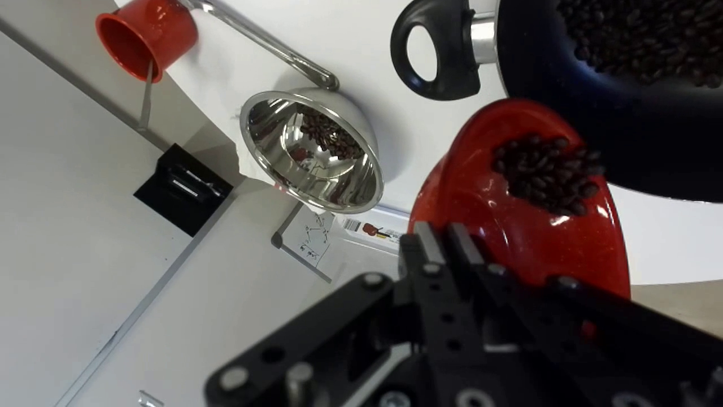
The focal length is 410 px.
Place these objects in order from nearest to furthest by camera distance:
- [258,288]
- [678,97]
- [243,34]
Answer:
[678,97], [243,34], [258,288]

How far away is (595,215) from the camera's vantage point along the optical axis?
0.215m

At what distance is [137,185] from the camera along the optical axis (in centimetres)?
119.3

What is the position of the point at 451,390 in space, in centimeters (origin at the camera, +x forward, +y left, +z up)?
(7.5, -1.6, -3.4)

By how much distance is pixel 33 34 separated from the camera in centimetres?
117.6

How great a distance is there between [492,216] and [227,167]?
117.8 cm

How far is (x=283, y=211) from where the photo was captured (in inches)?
54.15

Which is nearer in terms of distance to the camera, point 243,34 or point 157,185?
point 243,34

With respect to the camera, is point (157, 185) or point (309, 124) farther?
point (157, 185)

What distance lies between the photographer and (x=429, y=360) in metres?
0.085

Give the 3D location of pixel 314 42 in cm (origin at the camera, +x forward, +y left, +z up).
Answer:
(47.2, 5.3, 18.3)

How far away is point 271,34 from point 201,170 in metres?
0.818

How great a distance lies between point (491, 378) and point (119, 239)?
1.259 metres

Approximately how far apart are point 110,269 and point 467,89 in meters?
1.127

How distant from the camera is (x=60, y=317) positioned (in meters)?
1.030

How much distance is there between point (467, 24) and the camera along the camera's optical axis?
0.273 meters

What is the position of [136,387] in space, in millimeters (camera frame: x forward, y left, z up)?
(1072, 579, -476)

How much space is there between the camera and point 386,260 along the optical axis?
2.137 feet

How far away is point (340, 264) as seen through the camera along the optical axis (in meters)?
1.425

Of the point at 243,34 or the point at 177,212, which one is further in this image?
the point at 177,212

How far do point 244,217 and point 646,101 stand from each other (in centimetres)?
114.7

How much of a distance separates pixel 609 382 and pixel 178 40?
57.0 cm

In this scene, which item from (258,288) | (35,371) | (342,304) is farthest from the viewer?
(258,288)
